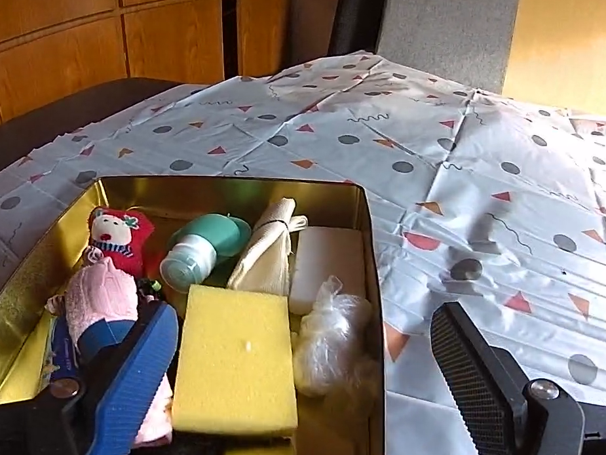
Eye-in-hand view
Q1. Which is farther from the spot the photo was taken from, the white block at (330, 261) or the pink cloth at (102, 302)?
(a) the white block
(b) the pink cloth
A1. a

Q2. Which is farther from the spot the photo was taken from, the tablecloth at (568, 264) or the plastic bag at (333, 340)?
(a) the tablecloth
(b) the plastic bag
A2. a

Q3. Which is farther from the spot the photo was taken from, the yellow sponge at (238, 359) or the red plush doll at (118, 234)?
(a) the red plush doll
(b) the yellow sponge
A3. a

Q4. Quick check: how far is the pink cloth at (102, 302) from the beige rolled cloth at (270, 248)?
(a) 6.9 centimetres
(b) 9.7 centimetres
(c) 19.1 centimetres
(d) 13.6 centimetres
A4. d

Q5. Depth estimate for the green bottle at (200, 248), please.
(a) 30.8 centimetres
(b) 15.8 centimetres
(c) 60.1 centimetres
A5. a

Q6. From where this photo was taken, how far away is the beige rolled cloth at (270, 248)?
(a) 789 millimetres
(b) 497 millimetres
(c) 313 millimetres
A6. c

